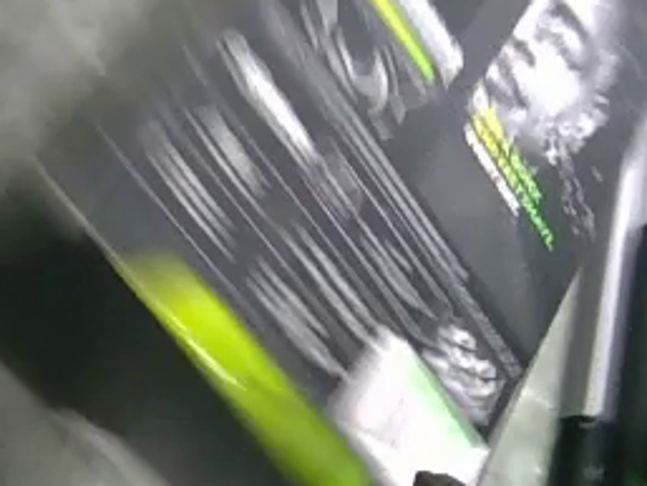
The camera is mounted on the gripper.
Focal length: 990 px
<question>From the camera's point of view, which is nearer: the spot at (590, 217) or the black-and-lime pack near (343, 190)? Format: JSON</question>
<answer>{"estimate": "black-and-lime pack near (343, 190)"}</answer>
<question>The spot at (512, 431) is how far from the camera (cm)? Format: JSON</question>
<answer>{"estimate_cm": 29.3}</answer>
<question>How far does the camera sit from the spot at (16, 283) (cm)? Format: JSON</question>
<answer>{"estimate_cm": 16.2}</answer>
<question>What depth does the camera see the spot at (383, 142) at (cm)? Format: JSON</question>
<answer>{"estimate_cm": 18.5}</answer>
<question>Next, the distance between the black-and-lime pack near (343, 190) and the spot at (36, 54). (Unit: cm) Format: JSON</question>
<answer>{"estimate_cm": 7.4}</answer>
